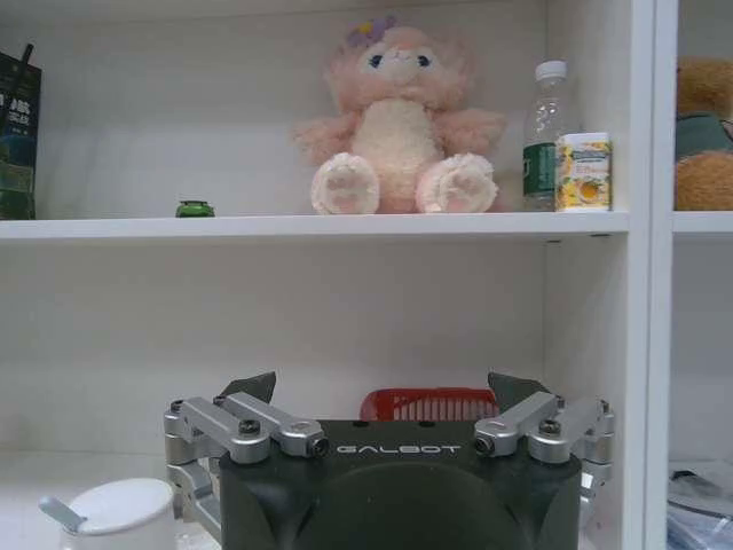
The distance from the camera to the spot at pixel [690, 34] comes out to 23.8 inches.
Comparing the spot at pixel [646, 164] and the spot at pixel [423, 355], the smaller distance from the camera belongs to the spot at pixel [646, 164].
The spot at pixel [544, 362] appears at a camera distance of 25.1 inches.
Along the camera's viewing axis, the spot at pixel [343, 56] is 22.6 inches out.
